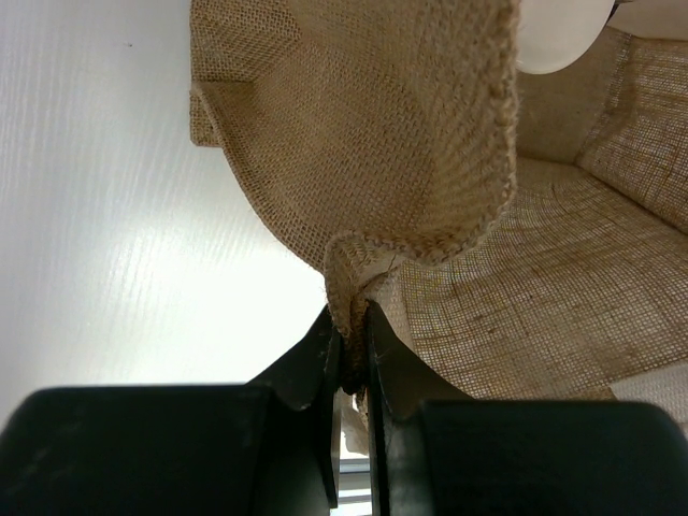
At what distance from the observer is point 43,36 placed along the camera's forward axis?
0.213m

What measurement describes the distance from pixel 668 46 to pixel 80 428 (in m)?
0.395

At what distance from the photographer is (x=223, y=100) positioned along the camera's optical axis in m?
0.209

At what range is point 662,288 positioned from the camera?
23.4 cm

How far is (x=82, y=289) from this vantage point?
0.886ft

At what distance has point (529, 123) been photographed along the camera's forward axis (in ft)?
1.145

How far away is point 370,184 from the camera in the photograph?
140 mm

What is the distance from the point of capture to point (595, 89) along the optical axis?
1.121 feet

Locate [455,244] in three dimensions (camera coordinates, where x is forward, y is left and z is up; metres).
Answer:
(0.110, -0.028, 0.004)

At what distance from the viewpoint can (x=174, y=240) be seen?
28.0 cm

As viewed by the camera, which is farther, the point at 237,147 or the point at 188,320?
the point at 188,320

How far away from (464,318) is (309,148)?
15.0 cm

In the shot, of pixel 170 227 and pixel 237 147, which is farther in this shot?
pixel 170 227

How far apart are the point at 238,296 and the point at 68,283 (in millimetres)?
108

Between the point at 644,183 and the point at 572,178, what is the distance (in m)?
0.051

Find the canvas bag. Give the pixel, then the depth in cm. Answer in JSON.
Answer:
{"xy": [430, 129], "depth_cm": 12.2}

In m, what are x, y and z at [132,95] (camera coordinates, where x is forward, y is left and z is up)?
(0.238, 0.124, 0.094)

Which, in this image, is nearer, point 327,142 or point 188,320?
point 327,142
